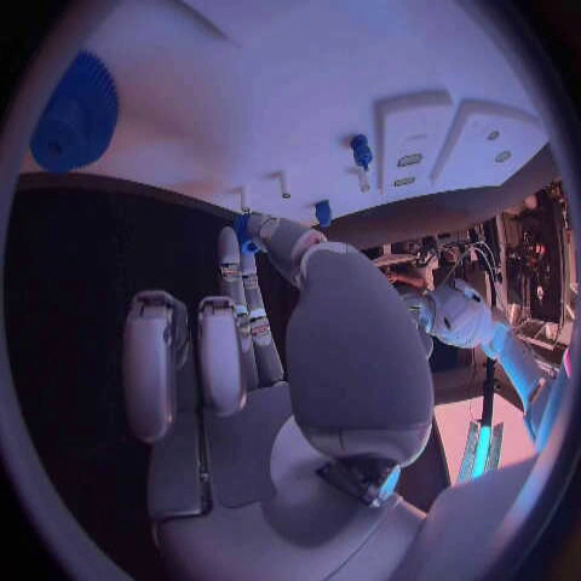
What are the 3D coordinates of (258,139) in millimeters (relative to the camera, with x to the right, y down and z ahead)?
(-19, -81, 91)

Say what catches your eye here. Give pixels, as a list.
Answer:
- board [339,73]
- blue toothed wheel [76,111]

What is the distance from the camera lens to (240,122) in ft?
0.244

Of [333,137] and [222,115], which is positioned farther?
[333,137]

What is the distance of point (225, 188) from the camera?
0.444 ft

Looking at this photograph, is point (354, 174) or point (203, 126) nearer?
point (203, 126)

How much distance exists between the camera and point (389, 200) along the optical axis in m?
0.190

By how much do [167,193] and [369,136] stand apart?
173 millimetres

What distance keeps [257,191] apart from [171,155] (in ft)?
0.287

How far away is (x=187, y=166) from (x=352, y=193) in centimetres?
17.6

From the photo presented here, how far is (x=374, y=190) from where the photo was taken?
16.9cm

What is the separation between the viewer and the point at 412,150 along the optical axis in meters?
0.090

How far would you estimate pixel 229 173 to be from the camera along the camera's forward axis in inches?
4.63

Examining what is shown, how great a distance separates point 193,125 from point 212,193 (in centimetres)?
7.3

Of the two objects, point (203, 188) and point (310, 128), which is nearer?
point (310, 128)

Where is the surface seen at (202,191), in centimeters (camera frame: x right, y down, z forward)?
(-7.9, -7.4, 13.1)

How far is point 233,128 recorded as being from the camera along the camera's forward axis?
0.077m

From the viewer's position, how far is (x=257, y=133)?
0.085 metres
